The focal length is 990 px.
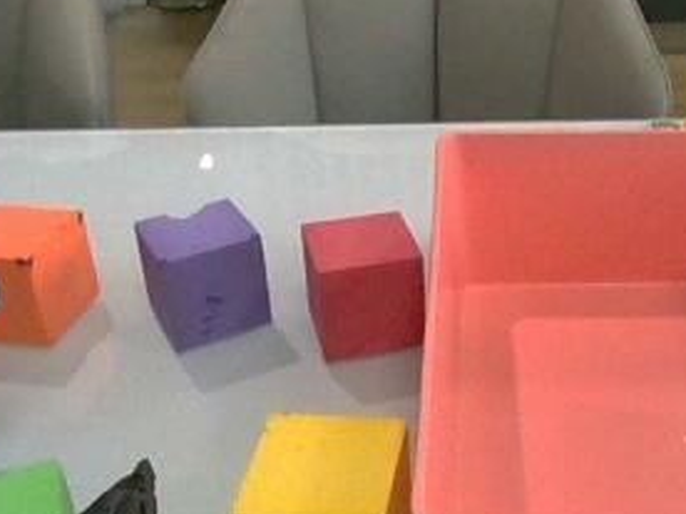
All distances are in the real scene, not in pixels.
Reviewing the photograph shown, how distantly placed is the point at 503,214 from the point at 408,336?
98 mm

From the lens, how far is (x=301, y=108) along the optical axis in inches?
41.44

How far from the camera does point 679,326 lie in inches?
22.34

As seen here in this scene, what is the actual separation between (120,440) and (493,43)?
656 millimetres

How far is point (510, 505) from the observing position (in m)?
0.458

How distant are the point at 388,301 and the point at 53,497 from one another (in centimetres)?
22.2

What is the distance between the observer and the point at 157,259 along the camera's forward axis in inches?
22.40

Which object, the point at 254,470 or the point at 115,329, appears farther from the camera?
the point at 115,329

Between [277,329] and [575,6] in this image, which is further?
[575,6]

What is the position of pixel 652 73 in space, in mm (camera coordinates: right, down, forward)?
(301, -179, 939)

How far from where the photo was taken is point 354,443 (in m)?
0.406

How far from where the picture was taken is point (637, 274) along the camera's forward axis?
0.608 meters

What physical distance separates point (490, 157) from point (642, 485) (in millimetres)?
216

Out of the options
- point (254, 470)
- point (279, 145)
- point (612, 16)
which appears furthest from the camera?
point (612, 16)

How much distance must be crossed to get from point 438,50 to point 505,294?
0.511 m

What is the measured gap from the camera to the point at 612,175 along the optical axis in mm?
579

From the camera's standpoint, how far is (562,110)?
39.65 inches

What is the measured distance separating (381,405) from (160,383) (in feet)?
0.422

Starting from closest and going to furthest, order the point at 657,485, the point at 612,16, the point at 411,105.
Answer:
the point at 657,485, the point at 612,16, the point at 411,105

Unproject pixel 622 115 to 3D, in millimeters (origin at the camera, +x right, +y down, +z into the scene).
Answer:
(275, -140, 955)

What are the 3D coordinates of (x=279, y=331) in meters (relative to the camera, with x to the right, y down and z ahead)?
(-0.037, 0.045, 0.604)

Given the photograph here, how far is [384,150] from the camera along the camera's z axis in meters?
0.832
